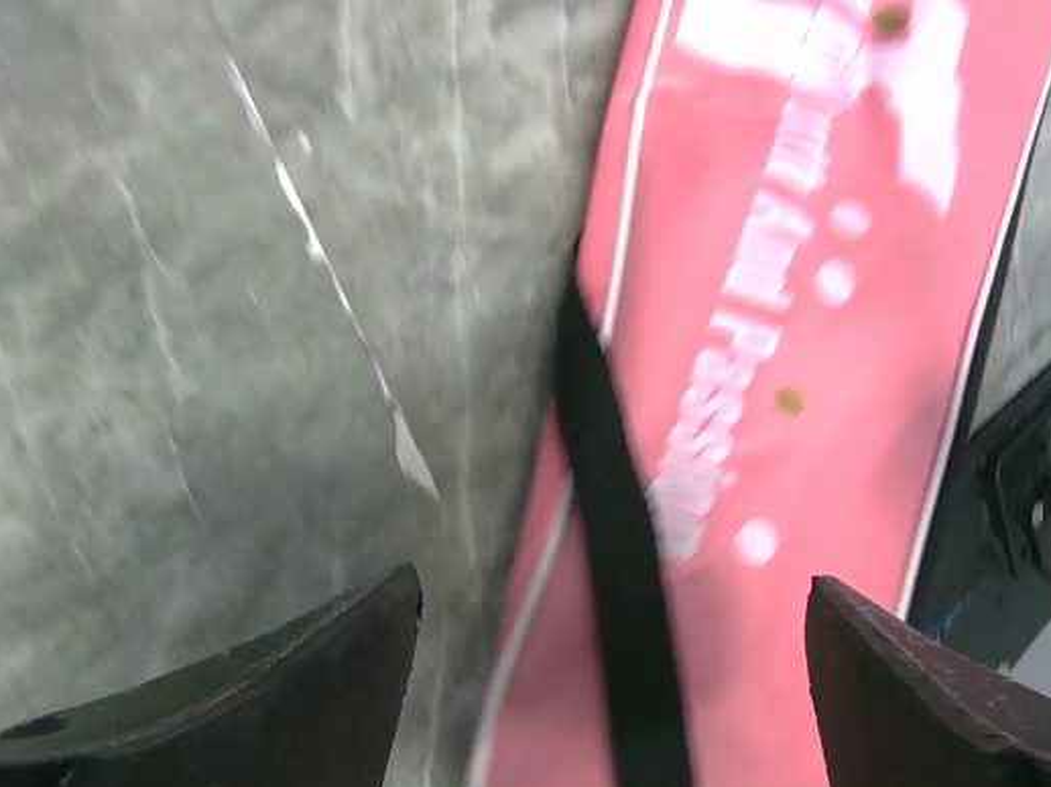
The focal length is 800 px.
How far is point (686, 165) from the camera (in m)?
0.22
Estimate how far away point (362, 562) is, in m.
0.20
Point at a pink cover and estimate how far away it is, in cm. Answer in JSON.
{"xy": [804, 194], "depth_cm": 23.1}
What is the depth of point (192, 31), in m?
0.17
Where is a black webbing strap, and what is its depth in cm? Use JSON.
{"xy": [637, 651], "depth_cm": 18.4}
